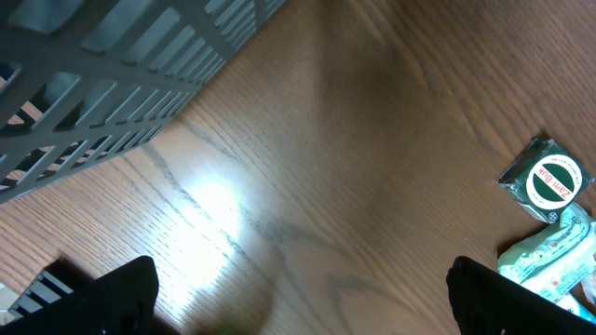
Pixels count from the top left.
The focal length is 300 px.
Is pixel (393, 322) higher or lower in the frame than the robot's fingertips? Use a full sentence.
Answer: In the frame, pixel (393, 322) appears lower than the robot's fingertips.
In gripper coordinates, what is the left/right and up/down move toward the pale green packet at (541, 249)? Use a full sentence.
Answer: It's 9.7 inches right and 5.4 inches down in the gripper's frame.
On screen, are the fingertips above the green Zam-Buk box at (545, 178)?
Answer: No.
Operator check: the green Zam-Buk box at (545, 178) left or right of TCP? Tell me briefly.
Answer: For the green Zam-Buk box at (545, 178), it's right.
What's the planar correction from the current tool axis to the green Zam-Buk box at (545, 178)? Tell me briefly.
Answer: The gripper should go 9.6 inches right and 2.7 inches down.
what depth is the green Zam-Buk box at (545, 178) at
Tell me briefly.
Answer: Depth: 11.7 inches.
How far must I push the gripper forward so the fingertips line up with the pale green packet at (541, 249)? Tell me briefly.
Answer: About 6.6 inches along the axis.
